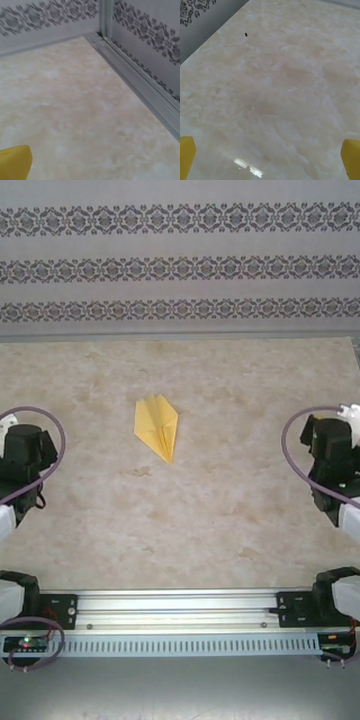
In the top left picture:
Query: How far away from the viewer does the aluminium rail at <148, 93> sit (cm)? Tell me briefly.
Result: Seen from the camera, the aluminium rail at <148, 93> lies at a depth of 35.4 cm.
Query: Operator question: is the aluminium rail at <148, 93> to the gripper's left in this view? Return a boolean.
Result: false
